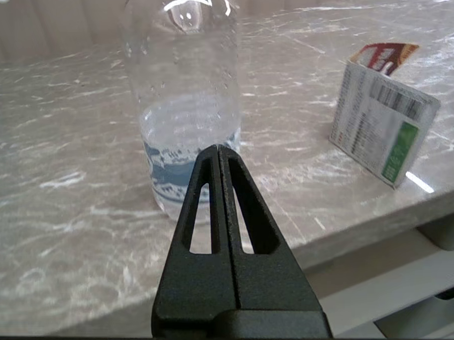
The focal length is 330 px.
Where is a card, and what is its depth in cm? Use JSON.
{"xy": [384, 120], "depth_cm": 25.3}
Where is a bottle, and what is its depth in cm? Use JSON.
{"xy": [184, 85], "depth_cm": 17.5}
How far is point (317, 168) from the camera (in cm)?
29.1
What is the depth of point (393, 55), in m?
0.31
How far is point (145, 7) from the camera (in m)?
0.15
